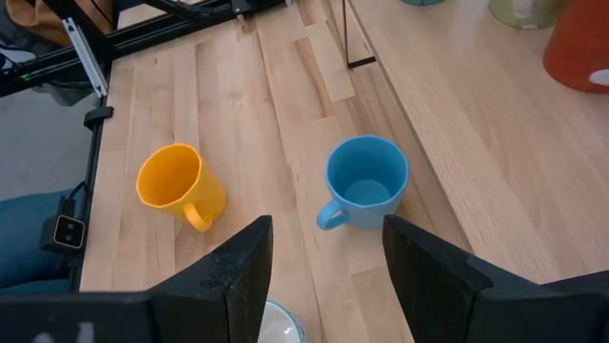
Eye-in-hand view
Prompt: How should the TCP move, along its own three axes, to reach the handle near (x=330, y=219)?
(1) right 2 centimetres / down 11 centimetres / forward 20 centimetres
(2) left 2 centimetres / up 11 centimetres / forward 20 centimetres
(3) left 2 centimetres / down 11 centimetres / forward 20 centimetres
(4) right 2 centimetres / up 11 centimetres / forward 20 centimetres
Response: (1)

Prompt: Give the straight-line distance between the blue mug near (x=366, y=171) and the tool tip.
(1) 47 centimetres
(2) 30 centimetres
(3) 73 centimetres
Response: (2)

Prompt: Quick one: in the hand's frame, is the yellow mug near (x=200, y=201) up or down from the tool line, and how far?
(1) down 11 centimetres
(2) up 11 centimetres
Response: (1)

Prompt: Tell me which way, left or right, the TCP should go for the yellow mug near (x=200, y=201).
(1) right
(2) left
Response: (2)

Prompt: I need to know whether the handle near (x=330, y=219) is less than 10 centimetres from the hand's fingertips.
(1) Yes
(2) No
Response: (2)

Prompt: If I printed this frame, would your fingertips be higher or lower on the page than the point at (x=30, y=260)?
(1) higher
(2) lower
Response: (1)

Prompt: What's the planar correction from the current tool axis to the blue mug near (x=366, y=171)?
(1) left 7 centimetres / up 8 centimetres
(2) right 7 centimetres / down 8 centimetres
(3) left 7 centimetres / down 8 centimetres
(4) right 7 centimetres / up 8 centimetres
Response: (2)

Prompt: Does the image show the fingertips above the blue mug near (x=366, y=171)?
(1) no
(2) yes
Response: (1)

